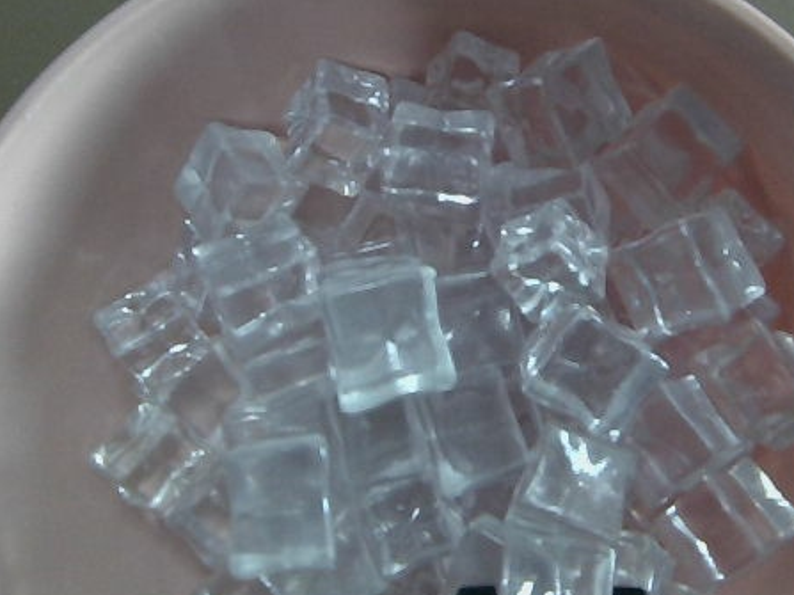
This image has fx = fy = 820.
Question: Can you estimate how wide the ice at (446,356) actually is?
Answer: My estimate is 2.6 cm.

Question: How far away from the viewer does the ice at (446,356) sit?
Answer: It's 18.6 cm away.

